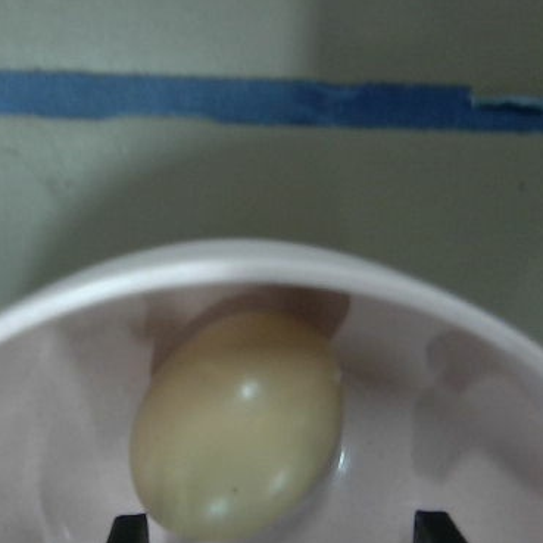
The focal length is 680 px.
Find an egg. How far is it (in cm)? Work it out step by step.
Location: (237, 427)
Edges: (236, 315), (236, 537)
Size in the image = 537 - 315 = 222 px
True size ~ 4.8 cm
Depth = focal length * true size / size in the image = 680 * 4.8 / 222 = 14.7 cm
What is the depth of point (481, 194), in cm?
16.3
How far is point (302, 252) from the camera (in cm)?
14.3
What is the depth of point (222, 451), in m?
0.142
